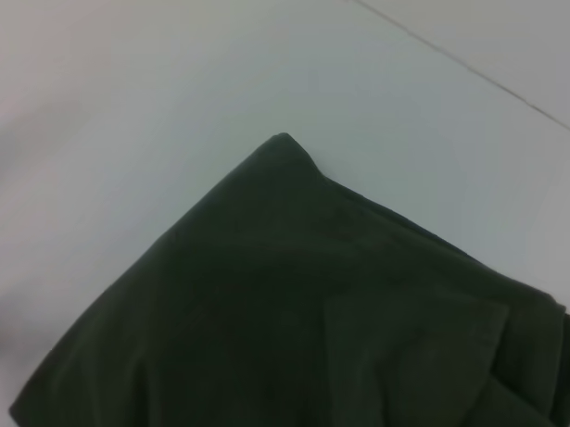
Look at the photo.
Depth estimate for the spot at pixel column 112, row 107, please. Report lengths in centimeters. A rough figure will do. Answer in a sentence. Looking through the camera, the spot at pixel column 112, row 107 is about 44 cm away.
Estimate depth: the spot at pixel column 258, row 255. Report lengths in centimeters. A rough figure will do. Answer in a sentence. In camera coordinates, the spot at pixel column 258, row 255 has a depth of 30 cm.
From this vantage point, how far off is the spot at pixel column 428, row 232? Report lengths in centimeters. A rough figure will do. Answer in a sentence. The spot at pixel column 428, row 232 is at a depth of 34 cm.
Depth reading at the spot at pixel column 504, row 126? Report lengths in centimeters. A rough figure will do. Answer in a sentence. Relative to the camera, the spot at pixel column 504, row 126 sits at a depth of 40 cm.
